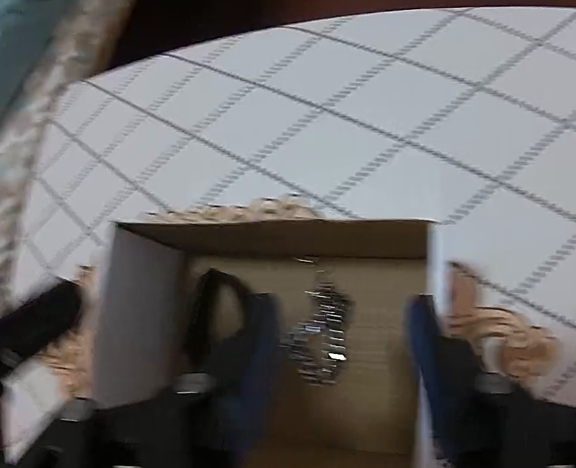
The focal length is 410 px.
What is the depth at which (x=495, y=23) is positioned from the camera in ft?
0.765

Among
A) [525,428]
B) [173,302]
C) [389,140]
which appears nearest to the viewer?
[525,428]

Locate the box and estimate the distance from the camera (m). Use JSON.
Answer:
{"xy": [135, 296], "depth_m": 0.232}

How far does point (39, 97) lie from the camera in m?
0.424

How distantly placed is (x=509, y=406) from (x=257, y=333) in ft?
0.213

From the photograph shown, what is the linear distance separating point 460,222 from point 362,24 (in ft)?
0.548

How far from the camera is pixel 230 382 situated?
8.7cm

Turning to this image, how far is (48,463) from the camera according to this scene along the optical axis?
2.46 inches

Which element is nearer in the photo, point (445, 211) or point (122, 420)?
point (122, 420)

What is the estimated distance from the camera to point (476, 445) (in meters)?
0.069

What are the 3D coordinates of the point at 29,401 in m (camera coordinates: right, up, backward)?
(-0.256, -0.165, -0.313)

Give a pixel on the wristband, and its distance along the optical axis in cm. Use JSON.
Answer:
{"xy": [213, 308], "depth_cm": 25.3}

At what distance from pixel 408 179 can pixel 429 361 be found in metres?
0.157

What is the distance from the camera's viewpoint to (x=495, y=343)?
193 millimetres

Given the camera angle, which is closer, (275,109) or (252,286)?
(252,286)

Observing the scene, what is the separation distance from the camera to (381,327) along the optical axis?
0.712 ft

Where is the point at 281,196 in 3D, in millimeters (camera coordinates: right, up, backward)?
(-4, 24, -261)

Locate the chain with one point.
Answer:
[323,334]

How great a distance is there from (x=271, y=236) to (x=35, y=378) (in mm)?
295

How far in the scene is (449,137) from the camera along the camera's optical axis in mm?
229
